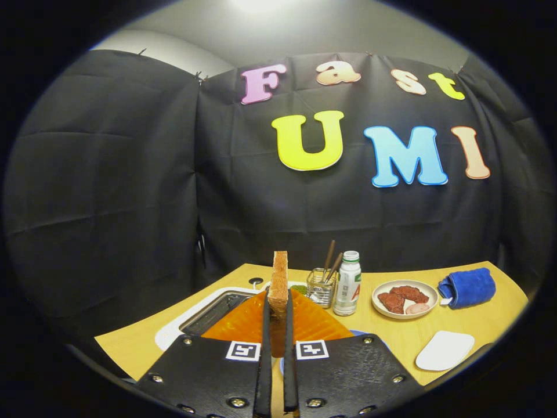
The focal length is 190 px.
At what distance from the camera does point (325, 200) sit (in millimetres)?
710

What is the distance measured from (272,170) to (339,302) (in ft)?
2.002

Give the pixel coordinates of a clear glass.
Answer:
(321, 287)

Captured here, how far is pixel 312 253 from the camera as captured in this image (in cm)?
72.8

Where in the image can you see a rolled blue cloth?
(467, 287)

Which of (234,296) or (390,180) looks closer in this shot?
(234,296)

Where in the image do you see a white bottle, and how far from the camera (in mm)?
(348, 283), 364 mm

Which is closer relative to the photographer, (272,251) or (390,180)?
(390,180)

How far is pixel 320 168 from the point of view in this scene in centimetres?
71.4

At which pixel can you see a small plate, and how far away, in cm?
(405, 298), 37.2 cm

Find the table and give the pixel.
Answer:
(484, 316)

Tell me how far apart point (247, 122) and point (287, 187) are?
42.6 cm

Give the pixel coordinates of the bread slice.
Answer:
[279,278]

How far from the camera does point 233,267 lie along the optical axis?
0.858 metres

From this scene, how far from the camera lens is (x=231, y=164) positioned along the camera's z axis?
81.2 cm

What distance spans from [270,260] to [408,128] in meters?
0.909

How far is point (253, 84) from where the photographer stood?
791mm

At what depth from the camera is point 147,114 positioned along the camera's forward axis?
1.910 feet

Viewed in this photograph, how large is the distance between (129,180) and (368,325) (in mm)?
954

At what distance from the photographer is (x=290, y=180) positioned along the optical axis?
74.6 centimetres

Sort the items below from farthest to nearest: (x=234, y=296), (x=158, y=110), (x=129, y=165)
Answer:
1. (x=158, y=110)
2. (x=129, y=165)
3. (x=234, y=296)

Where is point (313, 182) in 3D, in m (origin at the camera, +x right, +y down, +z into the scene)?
(0.136, -0.119, 0.723)

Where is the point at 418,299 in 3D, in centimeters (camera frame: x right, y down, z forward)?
(38.0, 28.3, 33.7)
